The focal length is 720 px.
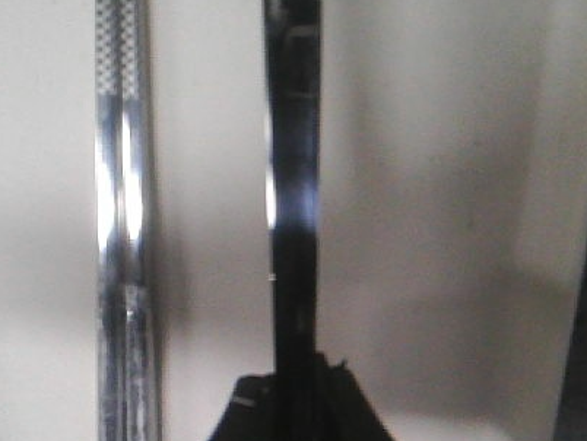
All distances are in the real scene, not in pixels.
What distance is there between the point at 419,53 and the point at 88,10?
6.0cm

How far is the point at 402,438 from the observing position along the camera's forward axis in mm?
150

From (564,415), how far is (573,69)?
7.0 centimetres

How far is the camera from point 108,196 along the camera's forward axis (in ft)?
0.451

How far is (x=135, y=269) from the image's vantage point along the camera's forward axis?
14.0 cm

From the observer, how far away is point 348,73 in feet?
0.429

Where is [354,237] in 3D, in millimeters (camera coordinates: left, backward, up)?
(-12, -139, -3)

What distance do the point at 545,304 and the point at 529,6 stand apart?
0.056 m

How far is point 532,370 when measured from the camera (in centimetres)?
14.5

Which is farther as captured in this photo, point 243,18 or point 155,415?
point 155,415

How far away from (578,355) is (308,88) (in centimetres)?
8.4

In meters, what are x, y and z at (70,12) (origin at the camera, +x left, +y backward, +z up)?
(0.040, -0.129, 0.037)

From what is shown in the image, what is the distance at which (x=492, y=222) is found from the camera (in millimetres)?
137

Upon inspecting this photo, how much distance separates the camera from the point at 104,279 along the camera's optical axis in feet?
0.463

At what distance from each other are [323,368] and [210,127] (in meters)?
0.049

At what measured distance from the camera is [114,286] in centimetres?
14.1

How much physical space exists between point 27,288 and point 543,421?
0.356 ft

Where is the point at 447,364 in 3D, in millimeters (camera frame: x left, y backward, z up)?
(-31, -145, -29)

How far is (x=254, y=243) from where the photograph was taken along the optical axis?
0.458ft
